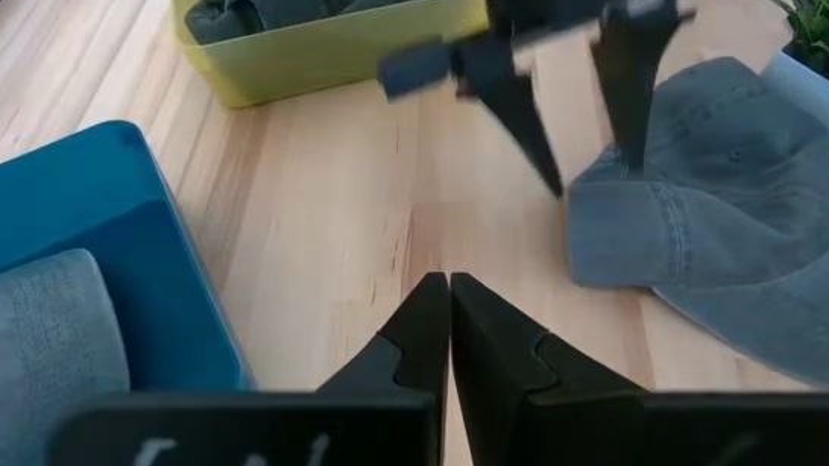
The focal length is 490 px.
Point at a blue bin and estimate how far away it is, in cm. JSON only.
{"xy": [78, 195], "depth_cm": 30.0}
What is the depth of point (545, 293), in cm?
30.1
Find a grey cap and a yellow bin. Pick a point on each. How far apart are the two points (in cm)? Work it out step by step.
Grey cap: at (740, 229), depth ≈ 26.3 cm
Yellow bin: at (301, 58), depth ≈ 33.9 cm
Offset in the image plane ≈ 27.8 cm
Depth offset = 33.9 − 26.3 = 7.6 cm
Distance = √(offset in the image plane² + depth offset²) = √(27.8² + 7.6²) = 28.8 cm
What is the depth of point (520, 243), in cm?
31.9
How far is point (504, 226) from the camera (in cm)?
32.5
